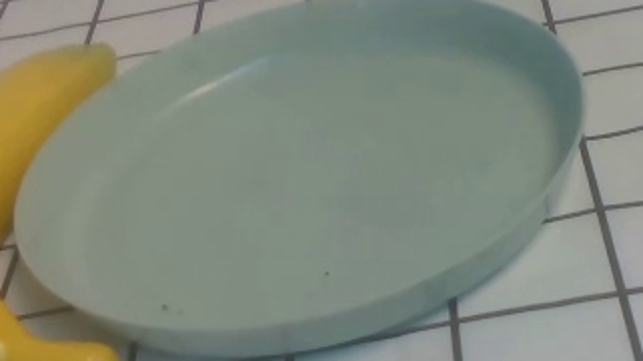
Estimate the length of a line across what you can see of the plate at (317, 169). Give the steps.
Physical span ≈ 18.5 cm
Opposite edges: (23, 254), (582, 101)
Span in pixels = √((582 - 23)² + (254 - 101)²) = 580 px
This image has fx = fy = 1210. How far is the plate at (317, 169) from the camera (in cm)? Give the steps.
Depth = focal length · physical span / span in pixels = 1210 · 18.5 / 580 = 38.6 cm
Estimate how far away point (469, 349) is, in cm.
34.3
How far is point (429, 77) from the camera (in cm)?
45.6
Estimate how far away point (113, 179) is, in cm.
43.3
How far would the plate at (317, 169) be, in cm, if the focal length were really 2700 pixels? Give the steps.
Depth = focal length · physical span / span in pixels = 2700 · 18.5 / 580 = 86.1 cm
